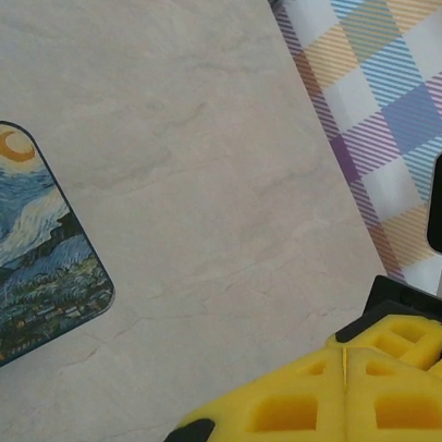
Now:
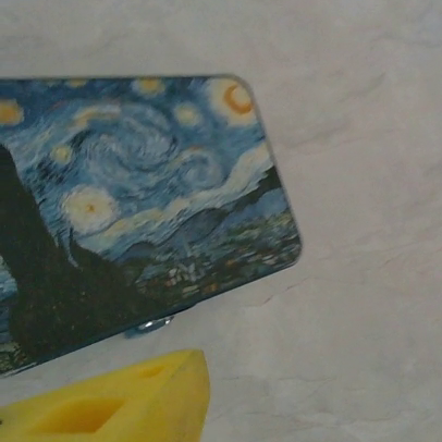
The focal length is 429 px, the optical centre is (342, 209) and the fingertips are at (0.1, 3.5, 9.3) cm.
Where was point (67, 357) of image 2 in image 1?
out of view
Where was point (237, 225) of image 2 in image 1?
[28, 282]
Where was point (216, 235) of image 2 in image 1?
[0, 297]
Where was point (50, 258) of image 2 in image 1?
out of view
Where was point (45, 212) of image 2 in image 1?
out of view
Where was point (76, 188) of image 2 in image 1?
out of view
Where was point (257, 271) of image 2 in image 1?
[59, 327]
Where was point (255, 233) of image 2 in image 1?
[52, 286]
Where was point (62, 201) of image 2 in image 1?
out of view
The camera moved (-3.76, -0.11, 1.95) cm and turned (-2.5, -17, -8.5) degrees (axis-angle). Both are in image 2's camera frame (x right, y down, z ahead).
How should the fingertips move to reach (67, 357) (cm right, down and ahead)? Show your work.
In image 1: out of view, so can't triangulate
Estimated depth ~ 24.4 cm
Right of the camera ~ -15.9 cm
Down from the camera ~ 8.5 cm
Offset = (right, down, depth) - fingertips = (-15.9, 8.5, 24.4) - (0.1, 3.5, 9.3) = (-16.0, 5.0, 15.1) cm
Between the fingers? no
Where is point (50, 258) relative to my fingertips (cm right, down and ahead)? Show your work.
In image 1: out of view, so can't triangulate
Estimated depth ~ 18.9 cm
Right of the camera = (x - centre x) * depth / focal length = (50 - 342) * 18.9 / 429 = -12.9 cm
Down from the camera = (y - centre y) * depth / focal length = (258 - 209) * 18.9 / 429 = 2.2 cm
Offset = (right, down, depth) - fingertips = (-12.9, 2.2, 18.9) - (0.1, 3.5, 9.3) = (-13.0, -1.3, 9.6) cm
Between the fingers? no
